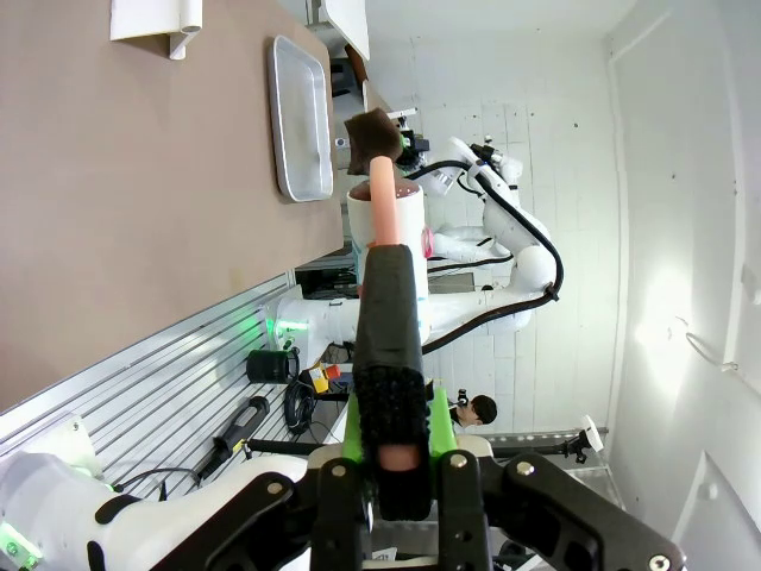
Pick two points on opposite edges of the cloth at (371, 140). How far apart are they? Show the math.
True span ≈ 10.9 cm
Edges: (350, 148), (399, 130)
Apparent span = sqrt((399 - 350)^2 + (148 - 130)^2) = 52 px
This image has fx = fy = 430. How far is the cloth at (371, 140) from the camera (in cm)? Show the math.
Distance = focal length * true span / apparent span = 430 * 10.9 / 52 = 90.1 cm
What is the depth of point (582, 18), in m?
2.721
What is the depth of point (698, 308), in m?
2.265
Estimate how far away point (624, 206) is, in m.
3.427
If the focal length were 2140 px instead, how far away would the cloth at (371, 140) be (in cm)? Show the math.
Distance = focal length * true span / apparent span = 2140 * 10.9 / 52 = 448.6 cm
